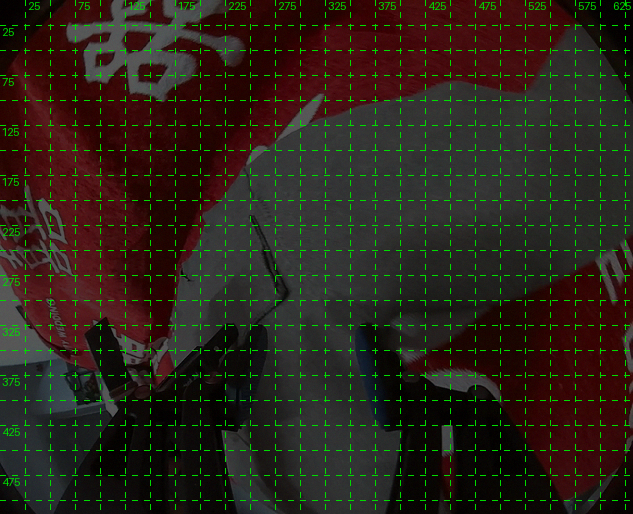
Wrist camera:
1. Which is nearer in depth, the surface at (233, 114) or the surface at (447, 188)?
surface at (447, 188)
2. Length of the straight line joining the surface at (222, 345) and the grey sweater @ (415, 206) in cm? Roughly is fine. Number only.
19
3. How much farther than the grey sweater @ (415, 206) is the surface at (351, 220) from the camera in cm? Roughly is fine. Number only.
3
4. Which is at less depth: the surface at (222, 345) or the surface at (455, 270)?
surface at (455, 270)
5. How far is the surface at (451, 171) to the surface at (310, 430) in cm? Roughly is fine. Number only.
20
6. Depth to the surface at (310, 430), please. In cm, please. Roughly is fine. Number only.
16
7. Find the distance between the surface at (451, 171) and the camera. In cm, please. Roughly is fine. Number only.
11
